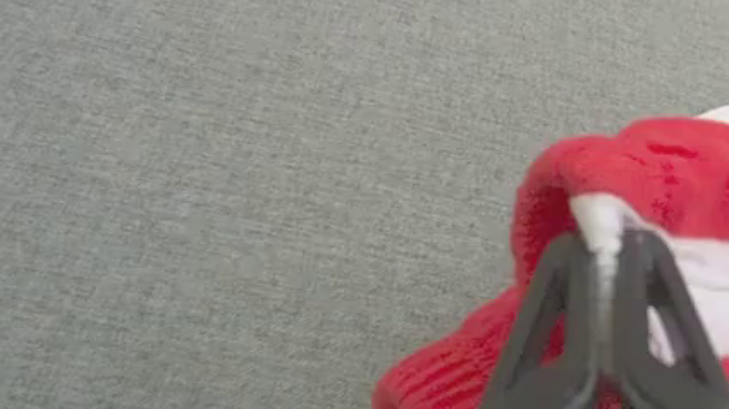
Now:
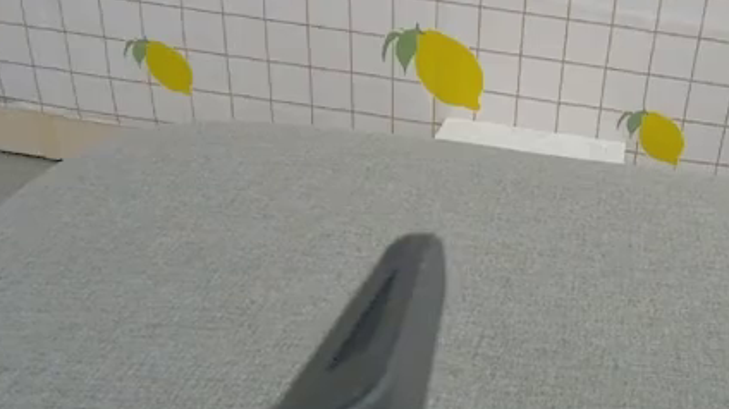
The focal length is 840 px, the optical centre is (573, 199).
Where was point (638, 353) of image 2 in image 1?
[393, 90]
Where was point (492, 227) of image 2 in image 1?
out of view
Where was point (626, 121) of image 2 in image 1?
out of view
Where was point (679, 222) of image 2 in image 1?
out of view
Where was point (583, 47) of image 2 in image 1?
out of view
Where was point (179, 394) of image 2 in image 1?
out of view
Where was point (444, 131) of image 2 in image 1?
out of view
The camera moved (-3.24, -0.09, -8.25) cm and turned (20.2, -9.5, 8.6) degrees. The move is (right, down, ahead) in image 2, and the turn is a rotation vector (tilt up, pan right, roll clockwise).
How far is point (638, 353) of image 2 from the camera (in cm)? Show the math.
Match in image 1: (393, 90)
Lens distortion: small
With the camera's turn undone = (393, 90) rotated by (-20.2, 9.5, -8.6) degrees = (542, 407)
Shift in x = 542 - 638 = -96 px
Pixels from centre = 542 - 573 = -31 px
Depth = (focal length × move right - pixels from centre × move ahead) / shift = (840 × (-3.24) - (-31) × (-8.25)) / (-96) = (-2721.6 - 255.75) / (-96) = -2977.35 / (-96) = 31.0 cm
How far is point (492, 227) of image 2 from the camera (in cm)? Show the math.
Match in image 1: out of view, so can't triangulate
Estimated depth ≈ 38.5 cm
